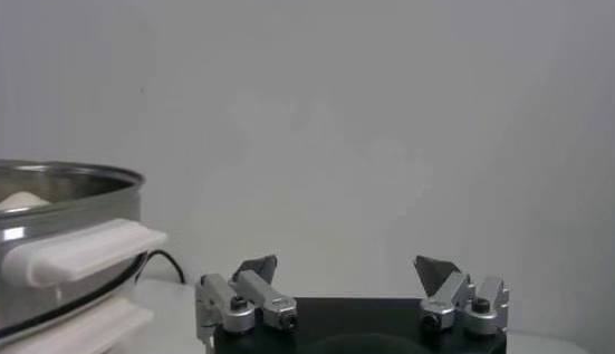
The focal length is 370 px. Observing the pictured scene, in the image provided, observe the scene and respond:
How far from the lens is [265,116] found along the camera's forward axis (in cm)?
57.6

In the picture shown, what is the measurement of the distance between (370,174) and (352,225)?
3.24 inches

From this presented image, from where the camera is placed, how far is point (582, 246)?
1.563ft

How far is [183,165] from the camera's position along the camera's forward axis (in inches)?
24.47

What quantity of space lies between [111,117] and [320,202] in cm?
39.0

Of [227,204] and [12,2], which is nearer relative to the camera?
[227,204]

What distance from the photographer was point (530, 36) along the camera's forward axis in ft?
1.51

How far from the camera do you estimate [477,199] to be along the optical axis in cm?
50.5

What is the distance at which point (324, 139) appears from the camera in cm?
55.7

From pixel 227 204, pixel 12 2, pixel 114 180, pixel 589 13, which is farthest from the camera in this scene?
pixel 12 2

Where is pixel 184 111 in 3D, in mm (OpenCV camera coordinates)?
(-199, -107, 608)

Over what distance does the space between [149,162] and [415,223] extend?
0.45 m

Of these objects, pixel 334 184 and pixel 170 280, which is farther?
pixel 170 280

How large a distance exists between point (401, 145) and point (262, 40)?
0.866 feet

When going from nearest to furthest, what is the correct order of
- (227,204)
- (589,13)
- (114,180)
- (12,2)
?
(114,180), (589,13), (227,204), (12,2)

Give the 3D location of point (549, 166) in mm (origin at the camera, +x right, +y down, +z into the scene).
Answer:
(329, -14, 474)

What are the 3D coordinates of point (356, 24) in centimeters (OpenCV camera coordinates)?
(7.1, -22.1, 52.4)

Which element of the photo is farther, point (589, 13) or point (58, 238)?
point (589, 13)

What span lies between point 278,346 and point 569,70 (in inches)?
20.38

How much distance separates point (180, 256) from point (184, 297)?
8.0cm

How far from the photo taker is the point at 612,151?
452 mm

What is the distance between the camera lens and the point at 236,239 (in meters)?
0.61

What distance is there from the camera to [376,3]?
0.51 metres
